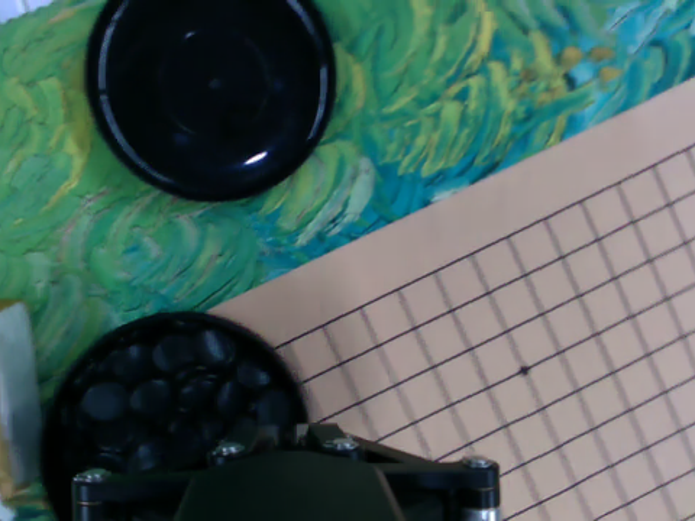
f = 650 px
The span of the black stone at pixel (103, 404) from edge to edge is 2 centimetres.
The black stone at pixel (103, 404) lies at roughly 32 centimetres from the camera.
